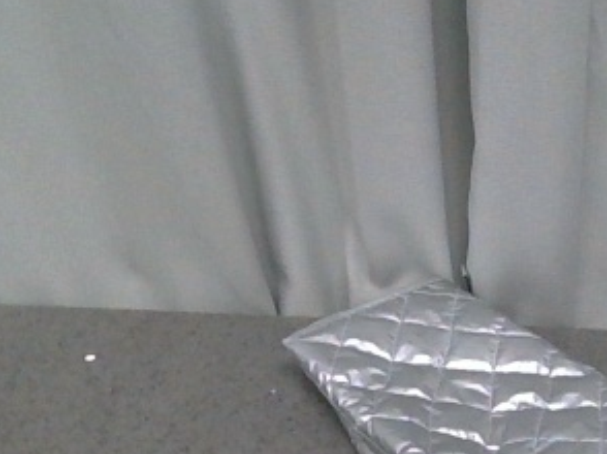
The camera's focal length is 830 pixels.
Can you see whether the spot at column 498, row 133 or the spot at column 273, row 248 is farther from the camera?
=> spot at column 273, row 248
Is the spot at column 411, row 89 at a shallower depth than the spot at column 157, row 252?
=> Yes
Is the spot at column 310, row 139 nearer to the camera than the spot at column 541, row 382, or the other way round?
=> spot at column 541, row 382
From the spot at column 157, row 252, how far is the spot at column 244, row 52? Report lengths in inches. No need to be exact. Leave out the unit.
=> 7
What's the depth of the spot at column 244, row 52 in this frame? Report lengths in inches. No need to be exact. Leave out the unit.
=> 23
The spot at column 498, row 133 is how far from the spot at column 310, row 139? Report lengths in inches. No need to be exact. Leave out the unit.
=> 5
